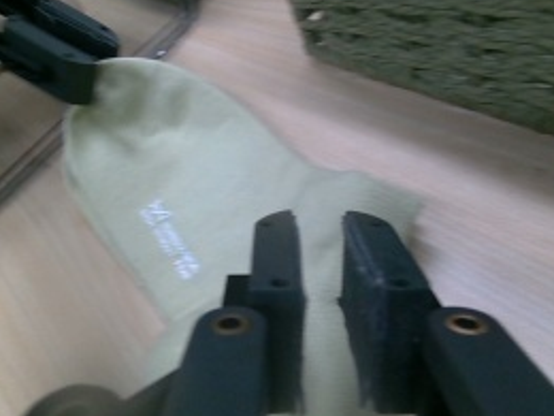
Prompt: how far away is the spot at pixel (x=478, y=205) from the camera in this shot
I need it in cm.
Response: Roughly 15.0 centimetres.

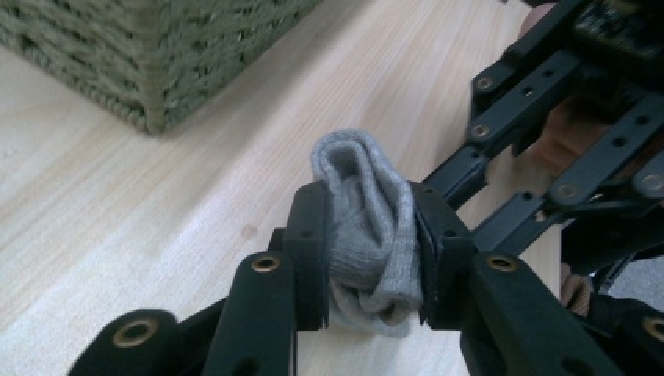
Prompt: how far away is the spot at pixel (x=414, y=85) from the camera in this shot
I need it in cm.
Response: Roughly 21.7 centimetres.

